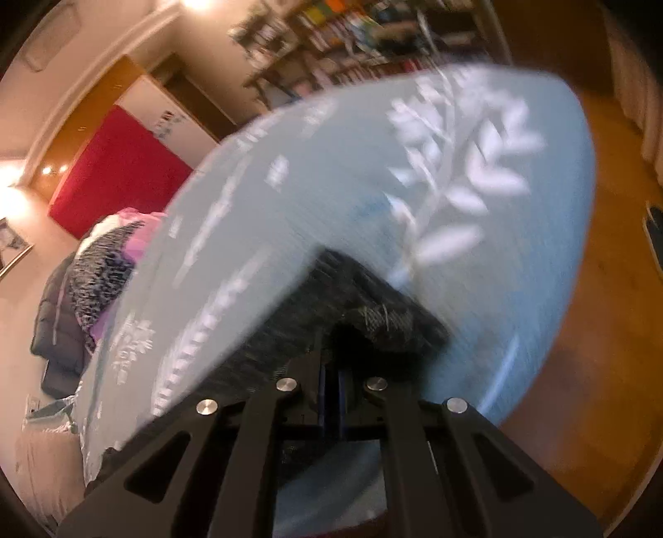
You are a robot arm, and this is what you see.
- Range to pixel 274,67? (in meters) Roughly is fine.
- 2.07 m
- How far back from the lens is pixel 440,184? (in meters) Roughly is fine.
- 0.16 m
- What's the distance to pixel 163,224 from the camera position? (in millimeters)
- 679 mm
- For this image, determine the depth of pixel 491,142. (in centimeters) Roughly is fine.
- 15 cm
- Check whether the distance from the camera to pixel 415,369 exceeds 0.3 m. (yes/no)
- no
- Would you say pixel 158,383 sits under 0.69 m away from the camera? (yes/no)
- yes
